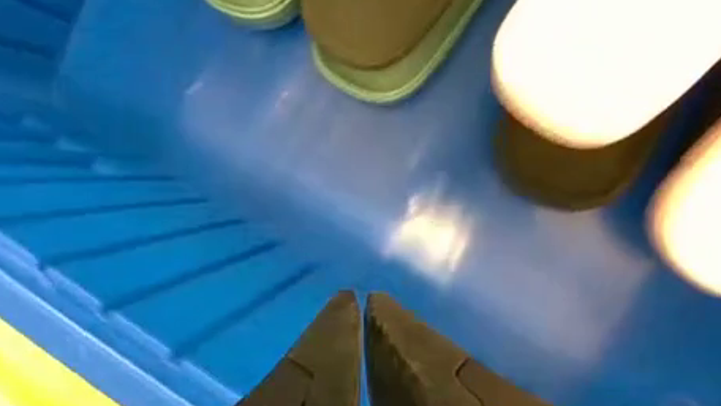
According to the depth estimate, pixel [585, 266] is three hundred twenty-six millimetres from the camera.
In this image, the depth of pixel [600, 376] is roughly three hundred twenty-six millimetres.
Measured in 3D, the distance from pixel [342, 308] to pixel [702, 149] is two hundred forty-four millimetres.
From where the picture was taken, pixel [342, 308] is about ninety-four millimetres away.
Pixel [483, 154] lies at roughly three hundred thirty-five millimetres from the camera.
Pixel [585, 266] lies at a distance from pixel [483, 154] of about ninety-four millimetres.
